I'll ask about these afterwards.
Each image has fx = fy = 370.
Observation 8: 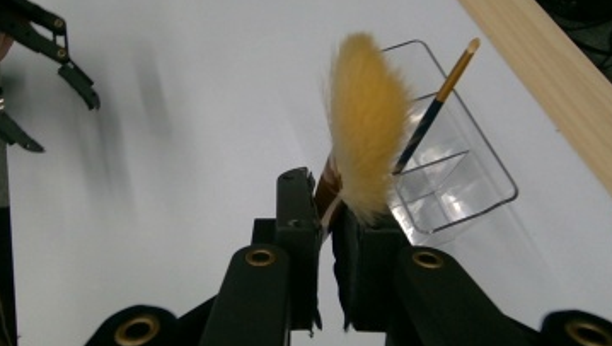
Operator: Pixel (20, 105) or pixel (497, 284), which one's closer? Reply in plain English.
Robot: The closer one is pixel (497, 284).
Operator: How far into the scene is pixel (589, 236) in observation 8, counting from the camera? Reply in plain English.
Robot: It's roughly 31.5 centimeters from the lens.
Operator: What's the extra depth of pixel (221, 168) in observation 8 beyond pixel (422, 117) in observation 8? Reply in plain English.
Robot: Just about 7.5 centimeters.
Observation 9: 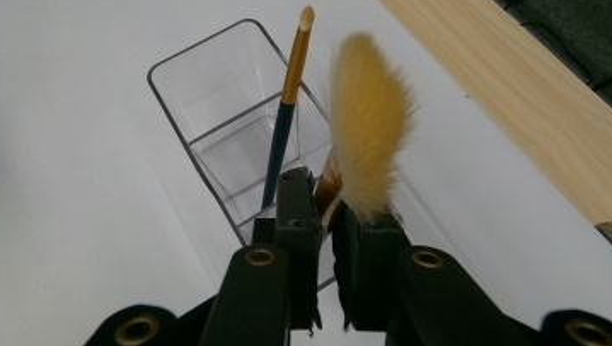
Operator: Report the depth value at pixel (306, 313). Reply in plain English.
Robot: About 8.0 centimeters from the camera.
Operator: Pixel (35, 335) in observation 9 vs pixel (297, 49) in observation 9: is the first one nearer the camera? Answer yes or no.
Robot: No.
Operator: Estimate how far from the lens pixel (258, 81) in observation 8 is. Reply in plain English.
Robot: It's roughly 38.2 centimeters from the lens.
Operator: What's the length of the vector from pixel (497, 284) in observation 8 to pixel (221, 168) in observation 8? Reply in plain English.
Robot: ~25.1 centimeters
